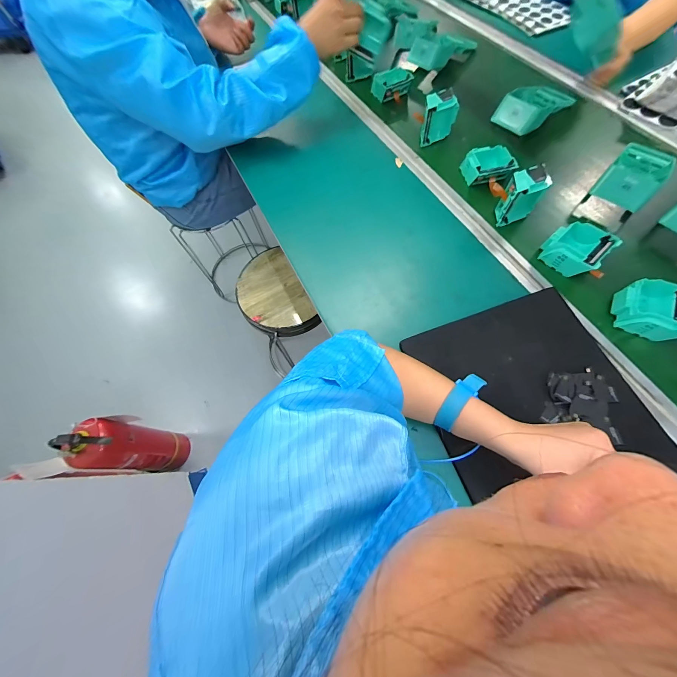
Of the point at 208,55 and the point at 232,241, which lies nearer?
the point at 208,55

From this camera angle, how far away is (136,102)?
585 mm

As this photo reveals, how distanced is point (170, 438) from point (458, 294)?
1048 millimetres

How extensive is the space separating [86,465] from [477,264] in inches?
42.26

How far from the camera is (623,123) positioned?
0.581m

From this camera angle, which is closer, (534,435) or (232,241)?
(534,435)

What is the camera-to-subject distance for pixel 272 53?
525mm

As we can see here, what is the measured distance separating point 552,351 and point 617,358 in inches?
3.45

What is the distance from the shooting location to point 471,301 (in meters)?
0.449

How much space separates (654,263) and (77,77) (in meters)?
1.080

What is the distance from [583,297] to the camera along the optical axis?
0.448 metres

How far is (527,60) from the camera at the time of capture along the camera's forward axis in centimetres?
69.1

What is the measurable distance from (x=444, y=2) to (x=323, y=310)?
3.493 ft

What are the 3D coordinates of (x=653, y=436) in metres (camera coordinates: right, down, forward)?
(0.383, 0.119, 0.348)

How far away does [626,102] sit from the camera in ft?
1.939

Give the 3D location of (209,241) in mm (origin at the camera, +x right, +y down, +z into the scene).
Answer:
(-593, -446, 1319)

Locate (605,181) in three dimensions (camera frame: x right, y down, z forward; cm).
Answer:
(44.9, -26.5, 48.2)

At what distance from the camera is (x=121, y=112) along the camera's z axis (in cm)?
62.6

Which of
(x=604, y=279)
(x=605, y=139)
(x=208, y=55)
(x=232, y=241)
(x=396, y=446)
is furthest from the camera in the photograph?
(x=232, y=241)

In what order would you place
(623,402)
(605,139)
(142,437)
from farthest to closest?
(142,437), (605,139), (623,402)

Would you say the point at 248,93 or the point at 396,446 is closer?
the point at 396,446

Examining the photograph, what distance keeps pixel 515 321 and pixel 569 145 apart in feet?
1.614

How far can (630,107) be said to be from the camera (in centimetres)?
58.5
